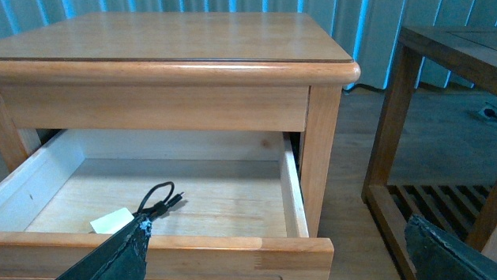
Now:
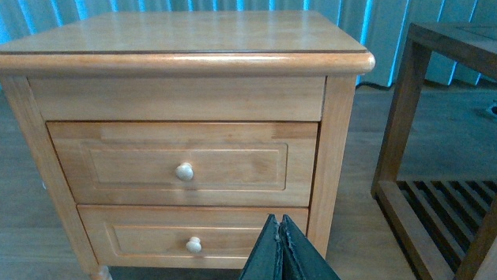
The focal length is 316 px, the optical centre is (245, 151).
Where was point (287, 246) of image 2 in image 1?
on the gripper
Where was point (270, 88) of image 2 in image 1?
[252, 98]
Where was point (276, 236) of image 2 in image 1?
on the gripper
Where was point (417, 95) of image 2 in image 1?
[408, 99]
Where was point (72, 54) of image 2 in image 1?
[43, 61]
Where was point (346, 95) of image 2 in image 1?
[331, 105]
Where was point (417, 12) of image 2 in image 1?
[411, 12]
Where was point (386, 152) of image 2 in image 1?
[377, 156]
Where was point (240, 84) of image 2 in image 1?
[220, 93]
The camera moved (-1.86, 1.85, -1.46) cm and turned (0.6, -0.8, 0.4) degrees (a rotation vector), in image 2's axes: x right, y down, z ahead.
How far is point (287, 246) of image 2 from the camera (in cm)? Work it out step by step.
Match in image 1: it moves with the camera, so can't triangulate
Estimated depth ≈ 8.2 cm
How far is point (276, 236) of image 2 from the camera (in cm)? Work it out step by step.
Match in image 1: it moves with the camera, so can't triangulate
Estimated depth ≈ 8.6 cm
